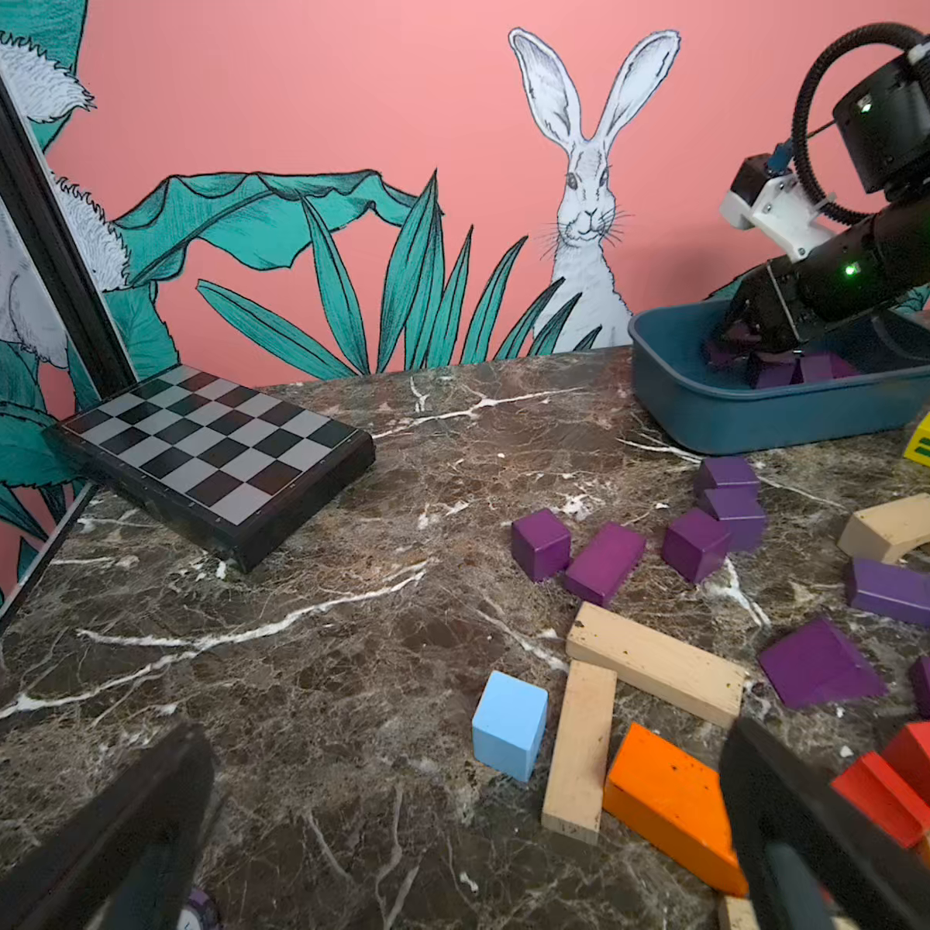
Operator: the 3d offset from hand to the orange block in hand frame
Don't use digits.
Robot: Eight centimetres to the right; thirteen centimetres down; seven centimetres forward.
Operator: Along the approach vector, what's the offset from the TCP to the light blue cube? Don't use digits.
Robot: Ten centimetres.
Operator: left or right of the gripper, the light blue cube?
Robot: Right.
